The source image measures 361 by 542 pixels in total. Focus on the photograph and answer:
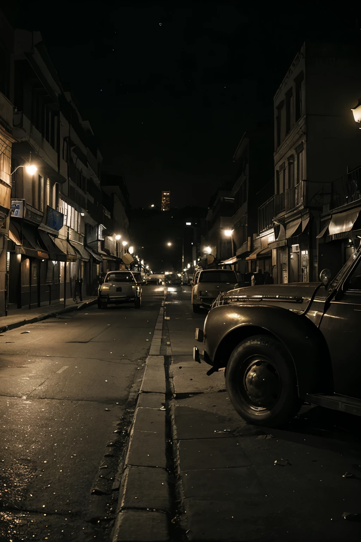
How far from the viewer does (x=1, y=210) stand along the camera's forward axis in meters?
18.7

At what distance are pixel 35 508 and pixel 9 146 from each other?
65.4 feet

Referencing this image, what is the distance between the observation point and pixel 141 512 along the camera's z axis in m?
2.91

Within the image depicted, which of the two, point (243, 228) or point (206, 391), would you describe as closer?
point (206, 391)

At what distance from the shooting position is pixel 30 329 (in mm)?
14391

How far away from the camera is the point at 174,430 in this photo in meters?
4.71

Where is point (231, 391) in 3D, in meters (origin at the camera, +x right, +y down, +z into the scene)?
(0.56, 1.33, 5.00)

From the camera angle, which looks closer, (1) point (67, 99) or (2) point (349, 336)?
(2) point (349, 336)

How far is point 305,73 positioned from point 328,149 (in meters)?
4.21

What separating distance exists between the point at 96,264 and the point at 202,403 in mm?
44865

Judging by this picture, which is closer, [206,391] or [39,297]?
[206,391]

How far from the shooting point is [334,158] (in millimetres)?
23031

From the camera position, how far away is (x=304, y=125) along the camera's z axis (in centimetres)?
2327

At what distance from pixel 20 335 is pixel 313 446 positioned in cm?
1033

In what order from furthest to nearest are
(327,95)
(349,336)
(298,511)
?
(327,95) → (349,336) → (298,511)

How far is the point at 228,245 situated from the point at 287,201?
36.9 meters

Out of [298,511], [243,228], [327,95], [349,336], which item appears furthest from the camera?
[243,228]

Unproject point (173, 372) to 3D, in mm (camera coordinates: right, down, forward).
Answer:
(-112, 1745, 7766)

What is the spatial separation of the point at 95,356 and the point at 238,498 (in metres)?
6.51

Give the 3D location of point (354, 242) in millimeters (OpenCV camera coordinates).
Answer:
(5686, -926, 14711)

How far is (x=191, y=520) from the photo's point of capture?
283 cm

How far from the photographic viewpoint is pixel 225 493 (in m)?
3.20

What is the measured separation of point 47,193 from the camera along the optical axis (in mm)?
28891
